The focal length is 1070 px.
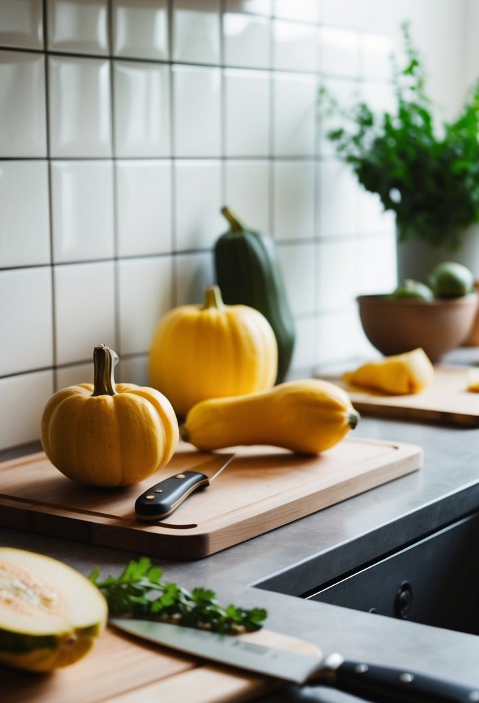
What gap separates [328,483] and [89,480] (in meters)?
0.26

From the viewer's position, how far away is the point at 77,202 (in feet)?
4.83

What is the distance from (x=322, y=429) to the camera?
1.25 meters

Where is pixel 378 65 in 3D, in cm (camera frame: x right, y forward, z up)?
(28, 214, 57)

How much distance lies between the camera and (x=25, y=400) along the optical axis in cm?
143

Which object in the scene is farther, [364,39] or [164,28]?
[364,39]

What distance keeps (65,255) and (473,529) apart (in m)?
0.65

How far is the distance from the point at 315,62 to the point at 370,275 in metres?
0.46

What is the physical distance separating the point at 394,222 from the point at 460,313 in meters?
0.39

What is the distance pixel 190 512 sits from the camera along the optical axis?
1.07 metres

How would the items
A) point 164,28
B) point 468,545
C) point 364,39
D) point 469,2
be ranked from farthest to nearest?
1. point 469,2
2. point 364,39
3. point 164,28
4. point 468,545

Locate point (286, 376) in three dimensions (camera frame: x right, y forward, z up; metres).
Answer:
(0.08, 1.83, -0.04)

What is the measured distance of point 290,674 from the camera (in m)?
0.73

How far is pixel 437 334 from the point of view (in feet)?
6.04

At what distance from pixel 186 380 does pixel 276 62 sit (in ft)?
2.19

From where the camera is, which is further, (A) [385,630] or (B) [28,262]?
(B) [28,262]

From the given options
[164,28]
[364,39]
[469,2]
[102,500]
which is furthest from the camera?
[469,2]

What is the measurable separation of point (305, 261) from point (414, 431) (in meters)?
0.55

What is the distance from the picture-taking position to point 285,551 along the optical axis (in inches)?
40.2

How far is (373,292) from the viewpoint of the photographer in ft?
7.24

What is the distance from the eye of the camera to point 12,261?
54.4 inches

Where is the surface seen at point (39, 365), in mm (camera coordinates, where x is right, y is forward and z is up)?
(-270, 1444, -19)

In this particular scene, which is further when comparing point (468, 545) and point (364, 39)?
point (364, 39)
